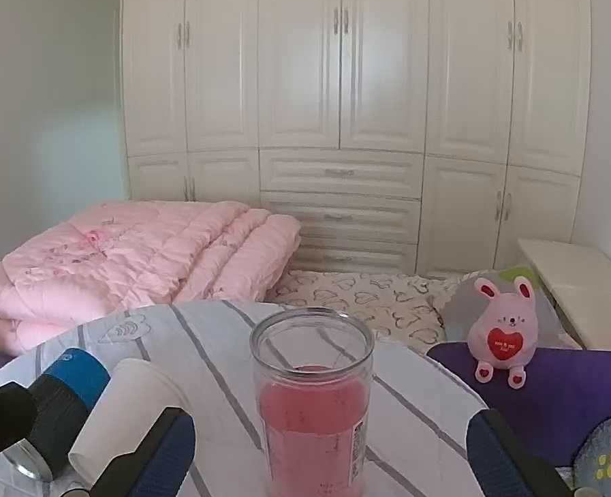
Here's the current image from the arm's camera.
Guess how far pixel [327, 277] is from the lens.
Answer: Its depth is about 1.651 m.
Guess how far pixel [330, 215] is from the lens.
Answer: Its depth is about 2.051 m.
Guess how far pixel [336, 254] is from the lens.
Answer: Its depth is about 2.101 m.
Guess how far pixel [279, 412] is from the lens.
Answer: Its depth is about 0.211 m.
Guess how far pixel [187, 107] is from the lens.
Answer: Its depth is about 2.031 m.
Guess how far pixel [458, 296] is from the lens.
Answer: Its depth is about 1.239 m.
